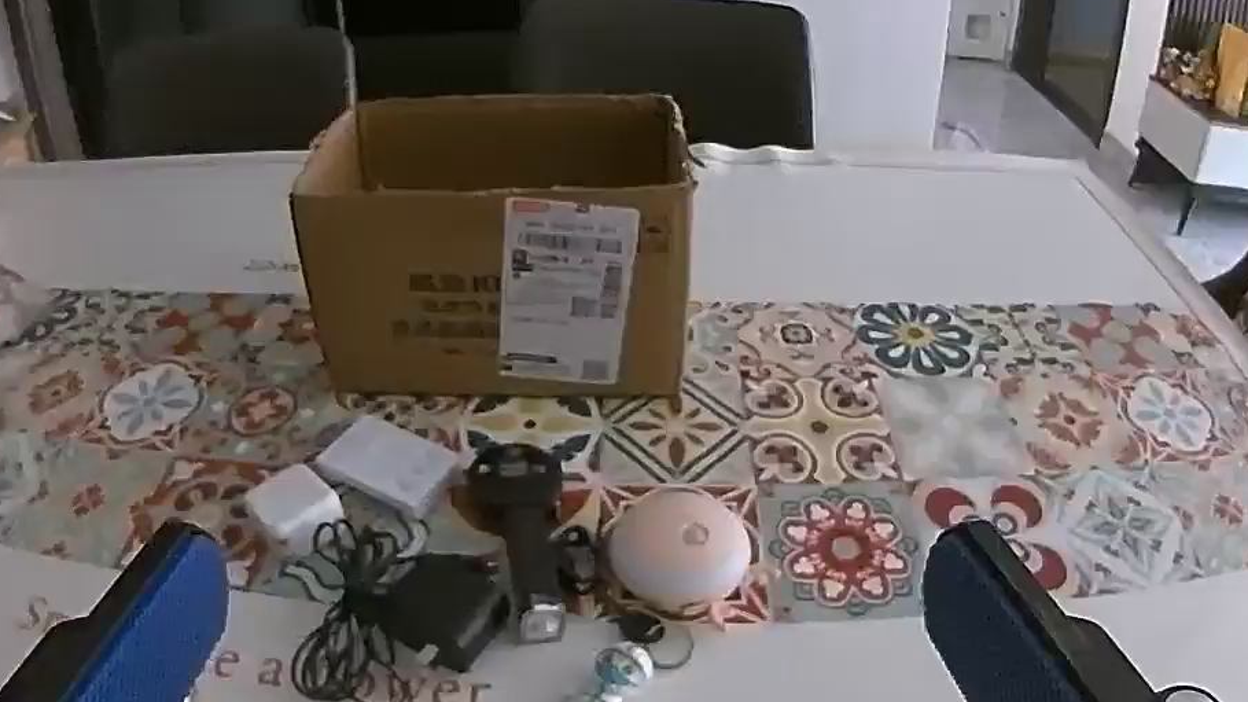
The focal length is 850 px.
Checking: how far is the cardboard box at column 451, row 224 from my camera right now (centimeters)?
47.1

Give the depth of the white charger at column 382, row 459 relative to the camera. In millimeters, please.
483

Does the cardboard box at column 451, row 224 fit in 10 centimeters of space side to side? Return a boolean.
false

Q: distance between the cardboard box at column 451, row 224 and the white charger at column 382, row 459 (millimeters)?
144

